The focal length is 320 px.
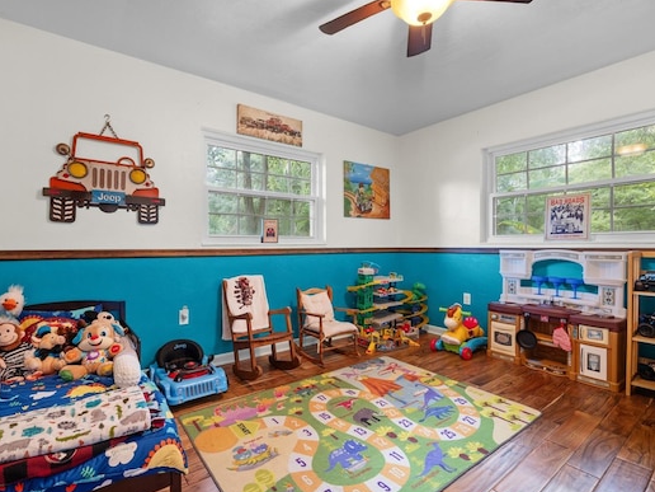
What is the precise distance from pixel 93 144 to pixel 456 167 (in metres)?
3.84

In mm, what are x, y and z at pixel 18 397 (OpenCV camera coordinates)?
(-1533, 747, 1439)

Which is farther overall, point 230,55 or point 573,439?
point 230,55

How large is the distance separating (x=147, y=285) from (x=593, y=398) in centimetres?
359

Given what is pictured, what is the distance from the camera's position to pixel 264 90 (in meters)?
3.24

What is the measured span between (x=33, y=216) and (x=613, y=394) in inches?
178

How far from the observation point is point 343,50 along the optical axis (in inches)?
103

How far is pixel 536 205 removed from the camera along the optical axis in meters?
3.64

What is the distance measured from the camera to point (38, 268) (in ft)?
7.03

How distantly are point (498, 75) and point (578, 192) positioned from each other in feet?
4.46

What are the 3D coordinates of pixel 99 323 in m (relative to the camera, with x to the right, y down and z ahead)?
(-1.50, 0.51, 1.97)

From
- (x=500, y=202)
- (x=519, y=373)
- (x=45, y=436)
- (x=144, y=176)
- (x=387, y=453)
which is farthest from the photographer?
(x=500, y=202)

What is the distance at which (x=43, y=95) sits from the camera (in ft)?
7.14

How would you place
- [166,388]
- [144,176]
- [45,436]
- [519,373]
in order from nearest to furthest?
[45,436] < [166,388] < [144,176] < [519,373]

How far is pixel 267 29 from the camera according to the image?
231 centimetres

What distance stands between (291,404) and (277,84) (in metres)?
2.84

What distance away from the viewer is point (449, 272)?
165 inches

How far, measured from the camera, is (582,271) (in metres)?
3.20

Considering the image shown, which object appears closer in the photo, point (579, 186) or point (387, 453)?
point (387, 453)

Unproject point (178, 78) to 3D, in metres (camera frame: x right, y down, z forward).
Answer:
(-1.36, -1.50, 2.79)

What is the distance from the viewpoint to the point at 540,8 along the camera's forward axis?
2265 millimetres

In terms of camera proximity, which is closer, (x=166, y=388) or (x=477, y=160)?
(x=166, y=388)

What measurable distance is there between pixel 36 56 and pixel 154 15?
95cm
